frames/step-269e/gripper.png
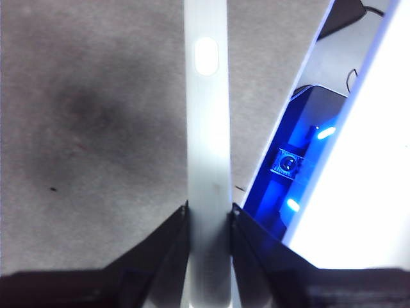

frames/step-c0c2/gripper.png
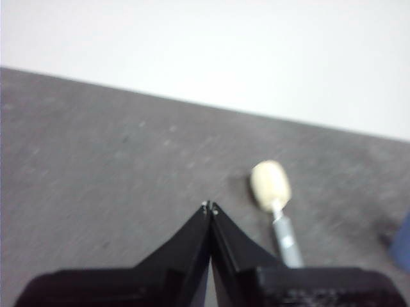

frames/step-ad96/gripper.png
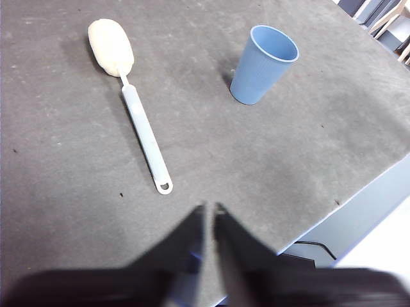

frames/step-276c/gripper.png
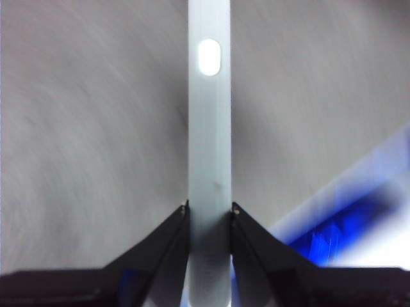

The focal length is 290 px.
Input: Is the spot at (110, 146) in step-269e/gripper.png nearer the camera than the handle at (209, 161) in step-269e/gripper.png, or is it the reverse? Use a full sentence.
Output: For the spot at (110, 146) in step-269e/gripper.png versus the handle at (209, 161) in step-269e/gripper.png, closer to the camera is the handle at (209, 161) in step-269e/gripper.png.
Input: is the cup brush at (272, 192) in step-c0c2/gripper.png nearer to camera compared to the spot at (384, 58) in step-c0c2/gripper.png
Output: Yes.
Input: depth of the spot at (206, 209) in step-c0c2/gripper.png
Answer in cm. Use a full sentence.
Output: The spot at (206, 209) in step-c0c2/gripper.png is at a depth of 12.2 cm.
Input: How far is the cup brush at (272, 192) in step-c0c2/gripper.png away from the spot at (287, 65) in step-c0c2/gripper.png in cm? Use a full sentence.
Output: The cup brush at (272, 192) in step-c0c2/gripper.png and the spot at (287, 65) in step-c0c2/gripper.png sit about 46.4 cm from each other.
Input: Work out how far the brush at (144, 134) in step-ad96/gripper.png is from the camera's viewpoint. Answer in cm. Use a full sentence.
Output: The brush at (144, 134) in step-ad96/gripper.png sits 37.6 cm from the camera.
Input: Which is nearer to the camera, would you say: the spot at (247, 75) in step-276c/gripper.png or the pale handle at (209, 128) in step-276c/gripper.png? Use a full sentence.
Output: Between the spot at (247, 75) in step-276c/gripper.png and the pale handle at (209, 128) in step-276c/gripper.png, the one more in the foreground is the pale handle at (209, 128) in step-276c/gripper.png.
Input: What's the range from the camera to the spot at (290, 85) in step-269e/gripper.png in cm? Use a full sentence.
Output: Looking through the camera, the spot at (290, 85) in step-269e/gripper.png is about 24.8 cm away.
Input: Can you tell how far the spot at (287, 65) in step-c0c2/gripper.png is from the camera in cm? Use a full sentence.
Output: The picture puts the spot at (287, 65) in step-c0c2/gripper.png at a depth of 77.5 cm.
